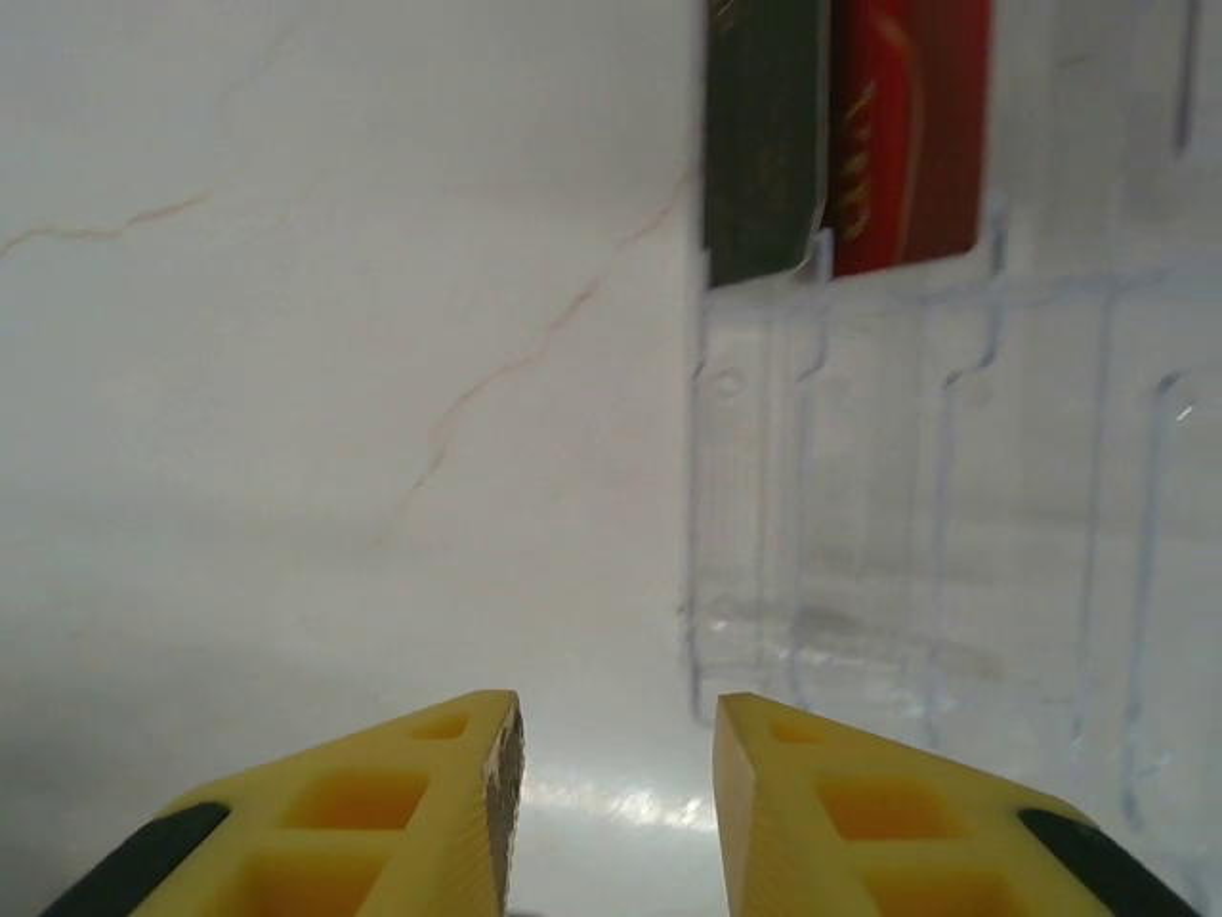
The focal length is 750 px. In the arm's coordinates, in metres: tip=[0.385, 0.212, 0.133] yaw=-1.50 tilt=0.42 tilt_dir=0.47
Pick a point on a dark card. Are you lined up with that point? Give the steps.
Dark card: at (764, 134)
Spot straight below the gripper: (687, 547)
Offset right in the image ≈ 0.018 m
Offset up in the image ≈ 0.100 m
Image right, in the arm's axes = (cos(yaw), sin(yaw)) = (cos(-1.50), sin(-1.50)) = (0.071, -0.997)
Image up, in the arm's axes = (-sin(yaw), cos(yaw)) = (0.997, 0.071)
Move = offset right · image right + offset up · image up = 0.018 · (0.071, -0.997) + 0.100 · (0.997, 0.071) = (0.101, -0.011) m
Goal = tip + move = (0.385, 0.212) + (0.101, -0.011) = (0.486, 0.201) m
Distance to move = √(0.101² + (-0.011)²) = 0.102 m
Lined up (within 0.02 m)? 0.102 ≥ 0.02, so no
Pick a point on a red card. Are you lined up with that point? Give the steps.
Red card: at (915, 134)
Spot straight below the gripper: (687, 547)
Offset right in the image ≈ 0.044 m
Offset up in the image ≈ 0.089 m
Image right, in the arm's axes = (cos(yaw), sin(yaw)) = (cos(-1.50), sin(-1.50)) = (0.071, -0.997)
Image up, in the arm's axes = (-sin(yaw), cos(yaw)) = (0.997, 0.071)
Move = offset right · image right + offset up · image up = 0.044 · (0.071, -0.997) + 0.089 · (0.997, 0.071) = (0.092, -0.038) m
Goal = tip + move = (0.385, 0.212) + (0.092, -0.038) = (0.477, 0.174) m
Distance to move = √(0.092² + (-0.038)²) = 0.100 m
Lined up (within 0.02 m)? 0.100 ≥ 0.02, so no
